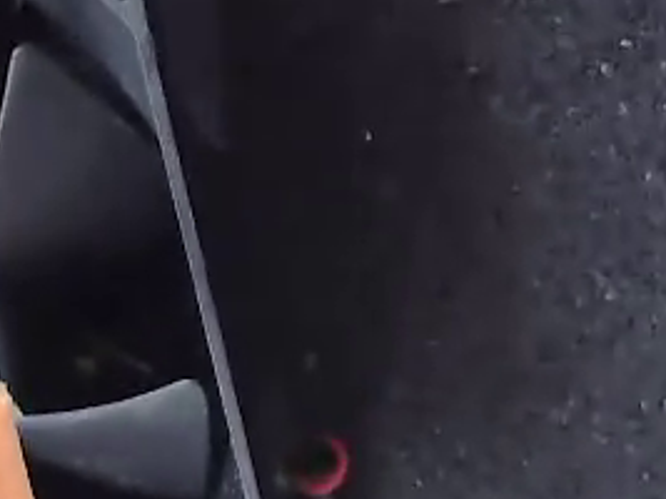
Measured from the camera, the point at 662,310 is sixteen centimetres away.
Comparing the point at 38,58 with the point at 265,135, the nearer to the camera is the point at 38,58.
Of the point at 195,335 and the point at 330,338, the one farther from the camera is the point at 330,338.
The point at 654,28 appears at a camera distance of fifteen centimetres.
As the crow flies, the point at 195,335 to the point at 662,310 is six centimetres.
In this image, the depth of the point at 382,96 is roughly sixteen centimetres.
In the real scene, the point at 265,135 and the point at 38,58 are separated by four centimetres, point to point.
